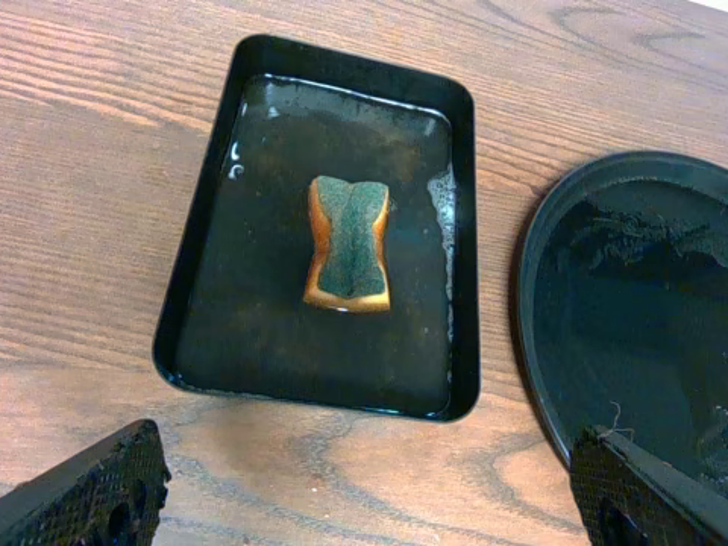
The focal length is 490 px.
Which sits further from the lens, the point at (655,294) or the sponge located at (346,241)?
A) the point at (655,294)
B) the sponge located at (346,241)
A) the point at (655,294)
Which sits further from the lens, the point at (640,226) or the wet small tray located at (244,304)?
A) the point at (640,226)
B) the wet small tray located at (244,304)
A) the point at (640,226)
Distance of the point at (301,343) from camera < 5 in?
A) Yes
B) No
B) No
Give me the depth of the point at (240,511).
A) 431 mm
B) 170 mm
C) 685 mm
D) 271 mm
D) 271 mm
